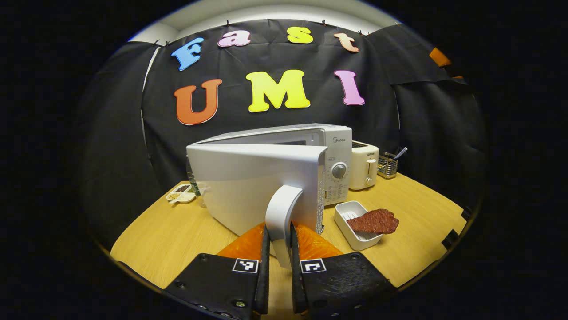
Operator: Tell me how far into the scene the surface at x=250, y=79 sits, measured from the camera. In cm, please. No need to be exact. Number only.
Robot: 64
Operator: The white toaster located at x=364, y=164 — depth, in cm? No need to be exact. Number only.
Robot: 39
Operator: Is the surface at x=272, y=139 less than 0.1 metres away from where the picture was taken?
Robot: No
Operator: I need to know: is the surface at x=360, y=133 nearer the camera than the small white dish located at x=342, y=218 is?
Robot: No
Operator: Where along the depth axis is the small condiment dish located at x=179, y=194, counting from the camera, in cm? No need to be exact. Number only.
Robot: 46
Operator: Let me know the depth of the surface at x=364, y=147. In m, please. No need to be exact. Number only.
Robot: 0.41
